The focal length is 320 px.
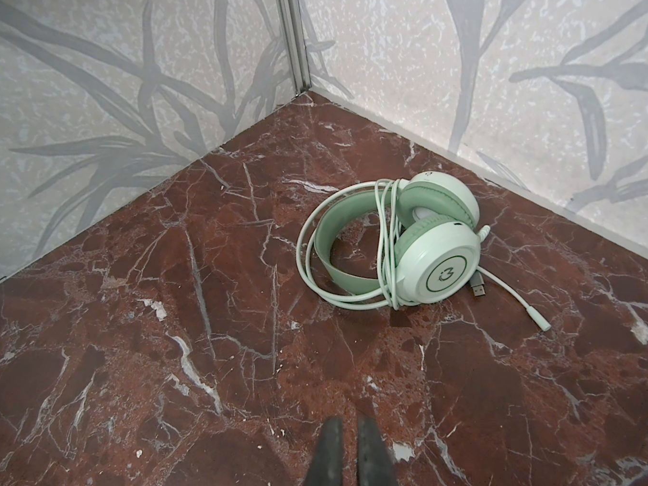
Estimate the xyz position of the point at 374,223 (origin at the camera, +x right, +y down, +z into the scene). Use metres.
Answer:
(0.076, -0.026, 0.475)

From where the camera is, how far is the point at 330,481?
67mm

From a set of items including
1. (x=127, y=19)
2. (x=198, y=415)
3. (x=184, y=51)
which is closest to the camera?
(x=198, y=415)

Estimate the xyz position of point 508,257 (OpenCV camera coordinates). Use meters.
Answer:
(0.245, 0.019, 0.411)

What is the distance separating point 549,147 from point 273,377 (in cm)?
46.7

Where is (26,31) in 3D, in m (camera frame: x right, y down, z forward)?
(-0.389, -0.261, 0.459)

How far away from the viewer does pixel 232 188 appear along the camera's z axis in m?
0.56

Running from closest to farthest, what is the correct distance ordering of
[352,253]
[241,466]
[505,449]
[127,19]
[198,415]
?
[505,449]
[241,466]
[198,415]
[352,253]
[127,19]

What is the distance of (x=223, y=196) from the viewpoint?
1.810 ft

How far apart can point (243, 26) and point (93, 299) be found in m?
0.51

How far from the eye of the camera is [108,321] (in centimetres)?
44.2

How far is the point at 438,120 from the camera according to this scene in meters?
0.56

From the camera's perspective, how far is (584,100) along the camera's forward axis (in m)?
0.38

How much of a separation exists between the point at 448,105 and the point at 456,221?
279 mm

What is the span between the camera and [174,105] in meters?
0.62

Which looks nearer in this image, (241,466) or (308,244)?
(241,466)

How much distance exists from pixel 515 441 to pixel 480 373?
64mm

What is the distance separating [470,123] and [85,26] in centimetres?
58.8

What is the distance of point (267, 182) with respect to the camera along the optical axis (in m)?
0.56

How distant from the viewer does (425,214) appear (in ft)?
1.29

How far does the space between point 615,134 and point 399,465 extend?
1.432ft

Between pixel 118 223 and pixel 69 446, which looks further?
pixel 118 223

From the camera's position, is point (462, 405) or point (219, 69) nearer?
point (462, 405)
